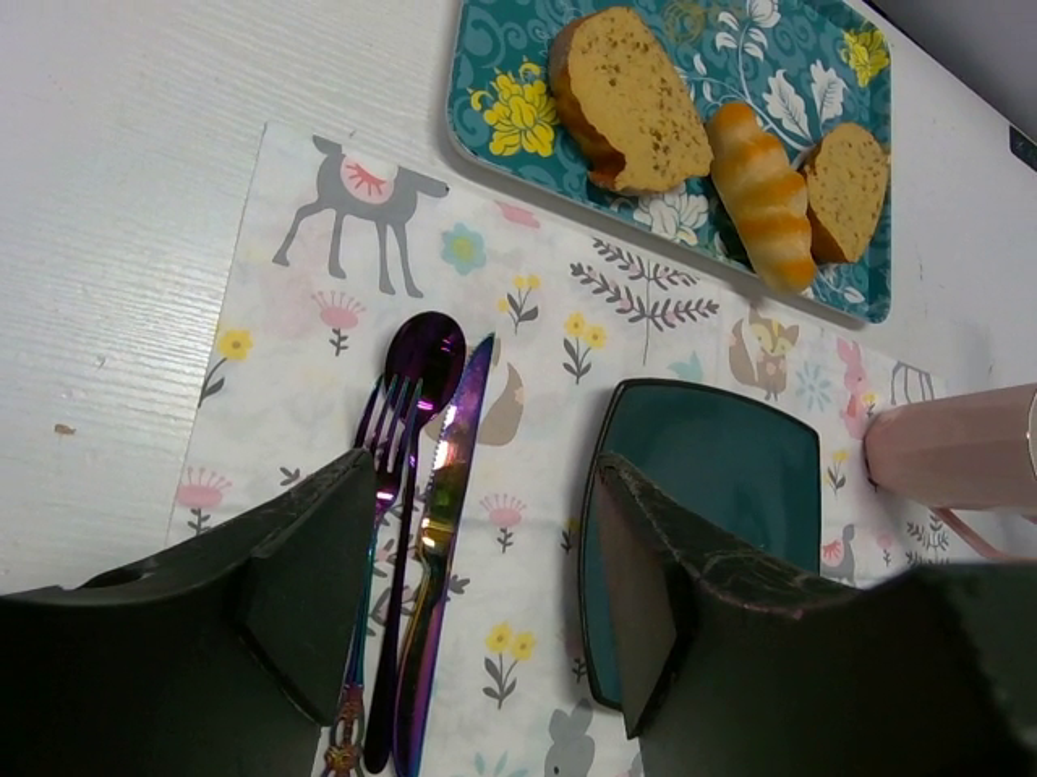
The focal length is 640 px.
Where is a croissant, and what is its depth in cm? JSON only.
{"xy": [762, 195], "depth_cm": 39.8}
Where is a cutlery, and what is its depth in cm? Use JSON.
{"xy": [438, 534], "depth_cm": 30.8}
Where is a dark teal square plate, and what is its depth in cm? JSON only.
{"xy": [713, 470], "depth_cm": 37.2}
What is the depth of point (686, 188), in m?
0.42
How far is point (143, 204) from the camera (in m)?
0.27
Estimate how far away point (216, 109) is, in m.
0.29
